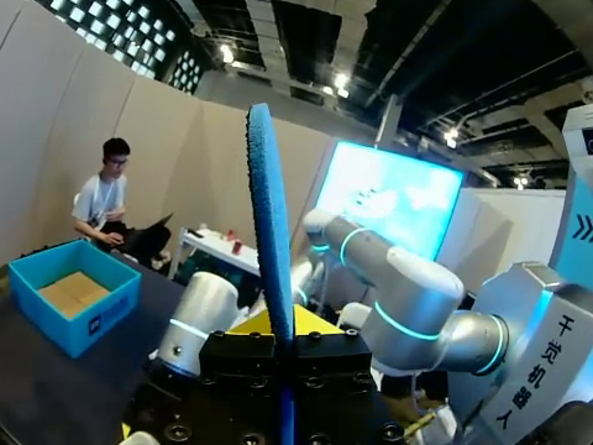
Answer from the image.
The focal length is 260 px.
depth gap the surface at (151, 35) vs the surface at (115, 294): 3.2 m
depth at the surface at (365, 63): 4.8 m
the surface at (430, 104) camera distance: 5.2 m
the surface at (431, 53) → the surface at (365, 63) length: 1.6 m
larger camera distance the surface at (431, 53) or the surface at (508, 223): the surface at (431, 53)
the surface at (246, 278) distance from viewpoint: 1.9 m
